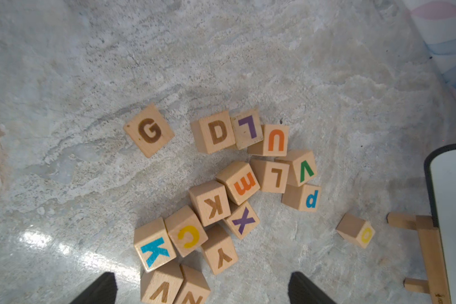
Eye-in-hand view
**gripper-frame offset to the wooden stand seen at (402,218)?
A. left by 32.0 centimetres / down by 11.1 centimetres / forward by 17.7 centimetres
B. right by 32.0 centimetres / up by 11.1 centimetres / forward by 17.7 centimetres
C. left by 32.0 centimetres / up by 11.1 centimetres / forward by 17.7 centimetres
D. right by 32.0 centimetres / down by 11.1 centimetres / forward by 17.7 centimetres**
D

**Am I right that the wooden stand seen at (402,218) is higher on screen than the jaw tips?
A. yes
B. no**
A

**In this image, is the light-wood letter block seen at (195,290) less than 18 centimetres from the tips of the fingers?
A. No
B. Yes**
B

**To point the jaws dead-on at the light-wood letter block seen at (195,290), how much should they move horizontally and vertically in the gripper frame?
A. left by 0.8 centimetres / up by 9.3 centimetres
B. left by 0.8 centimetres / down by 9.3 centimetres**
B

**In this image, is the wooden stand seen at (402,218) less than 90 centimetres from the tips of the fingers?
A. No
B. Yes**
B

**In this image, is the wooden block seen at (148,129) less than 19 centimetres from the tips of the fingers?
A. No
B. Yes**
B

